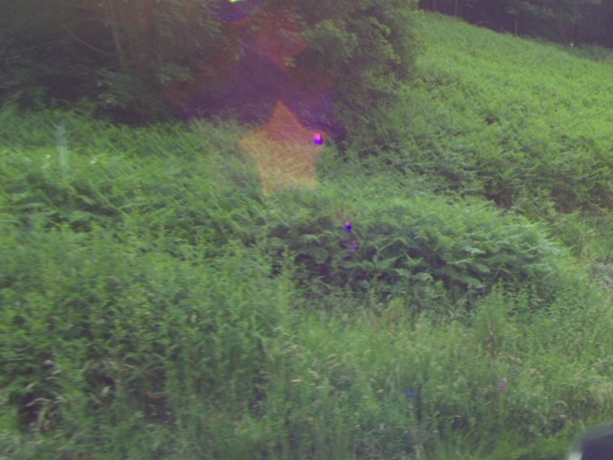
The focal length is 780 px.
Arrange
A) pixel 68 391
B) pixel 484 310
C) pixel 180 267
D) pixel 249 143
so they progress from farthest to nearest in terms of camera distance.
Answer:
pixel 249 143, pixel 484 310, pixel 180 267, pixel 68 391

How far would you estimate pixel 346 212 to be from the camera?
35.8 ft

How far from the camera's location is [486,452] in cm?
793

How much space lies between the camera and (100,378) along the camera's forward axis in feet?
25.2

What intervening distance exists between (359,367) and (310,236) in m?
2.99

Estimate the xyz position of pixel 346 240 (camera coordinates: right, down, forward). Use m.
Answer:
(0.57, 0.15, 10.90)

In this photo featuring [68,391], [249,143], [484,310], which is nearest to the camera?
[68,391]

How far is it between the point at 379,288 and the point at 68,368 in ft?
15.2

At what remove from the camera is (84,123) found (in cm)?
1480

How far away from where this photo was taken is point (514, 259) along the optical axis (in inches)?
435

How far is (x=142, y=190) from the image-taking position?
1086 cm

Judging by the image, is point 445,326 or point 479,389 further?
point 445,326

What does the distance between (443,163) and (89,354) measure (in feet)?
39.8

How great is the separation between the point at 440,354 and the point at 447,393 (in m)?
0.58

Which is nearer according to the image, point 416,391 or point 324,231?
point 416,391

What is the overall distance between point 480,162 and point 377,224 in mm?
8912

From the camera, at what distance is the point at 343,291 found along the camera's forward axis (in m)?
10.3

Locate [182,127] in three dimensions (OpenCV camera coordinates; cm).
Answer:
(-226, -178, 1505)

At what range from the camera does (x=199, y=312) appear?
8.28 meters

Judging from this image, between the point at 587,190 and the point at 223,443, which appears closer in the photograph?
the point at 223,443

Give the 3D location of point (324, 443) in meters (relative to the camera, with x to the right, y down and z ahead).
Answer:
(0.18, 2.05, 7.73)

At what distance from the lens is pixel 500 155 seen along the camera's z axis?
1976 centimetres

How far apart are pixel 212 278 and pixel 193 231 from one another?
153 centimetres
